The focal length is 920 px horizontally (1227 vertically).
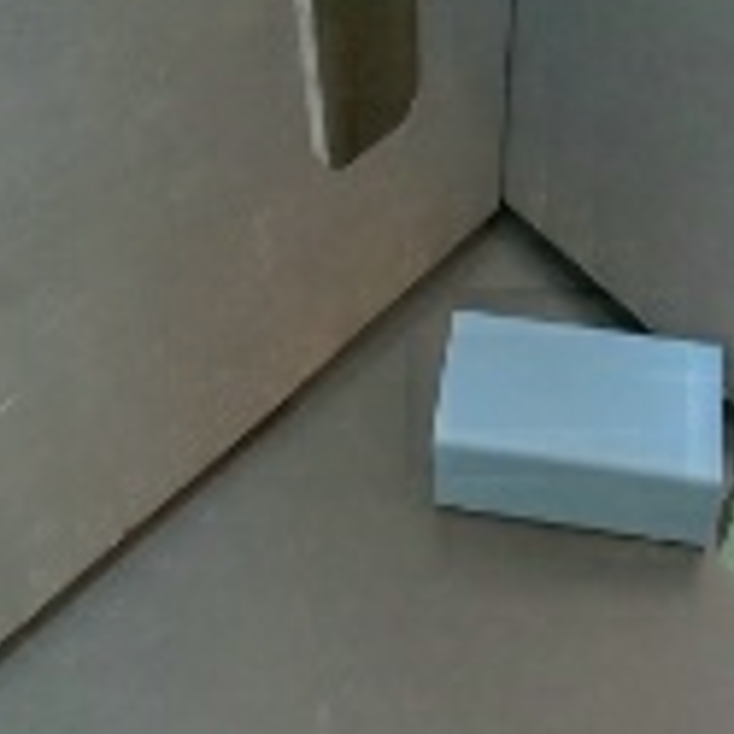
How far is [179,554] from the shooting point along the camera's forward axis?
0.342 m

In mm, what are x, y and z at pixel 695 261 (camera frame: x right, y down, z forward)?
(129, -31, 351)

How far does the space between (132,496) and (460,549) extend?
11.9 centimetres

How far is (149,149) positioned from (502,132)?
15.1 cm

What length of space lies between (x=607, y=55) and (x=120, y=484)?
0.231 metres

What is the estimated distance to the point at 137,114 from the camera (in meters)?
0.344

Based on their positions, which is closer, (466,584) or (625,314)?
(466,584)

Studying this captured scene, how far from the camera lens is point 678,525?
31.3 cm

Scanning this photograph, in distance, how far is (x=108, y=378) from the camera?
1.109 feet

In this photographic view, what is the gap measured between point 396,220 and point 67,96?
127 millimetres

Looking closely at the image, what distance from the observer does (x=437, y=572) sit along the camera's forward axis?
32.7 centimetres

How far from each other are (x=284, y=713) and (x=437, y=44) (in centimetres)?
21.5

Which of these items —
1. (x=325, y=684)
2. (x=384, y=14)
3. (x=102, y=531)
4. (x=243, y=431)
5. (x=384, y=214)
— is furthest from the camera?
(x=384, y=214)

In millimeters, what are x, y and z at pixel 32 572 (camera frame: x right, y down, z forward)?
(-114, 54, 327)

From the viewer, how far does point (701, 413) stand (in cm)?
31.1

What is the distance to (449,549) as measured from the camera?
13.03 inches

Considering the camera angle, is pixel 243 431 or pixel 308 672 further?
pixel 243 431

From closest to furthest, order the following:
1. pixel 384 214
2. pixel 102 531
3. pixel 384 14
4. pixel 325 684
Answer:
pixel 384 14
pixel 325 684
pixel 102 531
pixel 384 214

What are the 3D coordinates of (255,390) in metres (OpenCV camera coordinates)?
(-0.041, 0.007, 0.360)

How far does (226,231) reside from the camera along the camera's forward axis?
0.356 metres

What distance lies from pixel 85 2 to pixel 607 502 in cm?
22.2

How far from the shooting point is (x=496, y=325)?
0.341 metres
